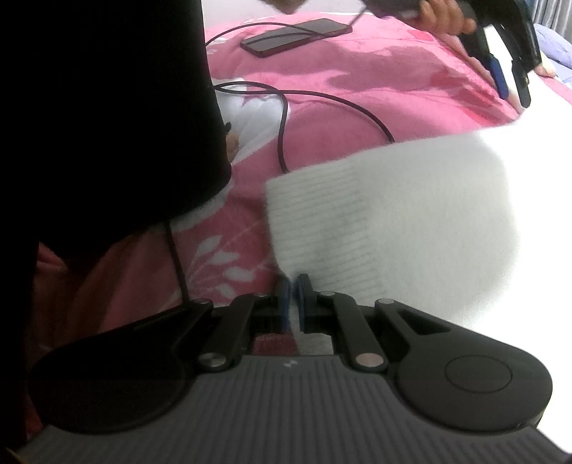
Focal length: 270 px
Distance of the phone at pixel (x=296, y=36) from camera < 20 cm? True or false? False.
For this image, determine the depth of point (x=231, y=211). Approx. 18 cm.
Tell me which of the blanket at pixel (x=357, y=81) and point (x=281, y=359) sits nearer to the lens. Point (x=281, y=359).
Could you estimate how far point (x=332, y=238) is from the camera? Approx. 14 cm.
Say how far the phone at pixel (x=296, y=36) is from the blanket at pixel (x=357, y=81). Approx. 15 cm.
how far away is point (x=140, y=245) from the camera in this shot Approx. 17 cm.
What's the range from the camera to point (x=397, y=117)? Approx. 22 cm.
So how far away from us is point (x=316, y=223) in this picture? Approx. 15 cm.
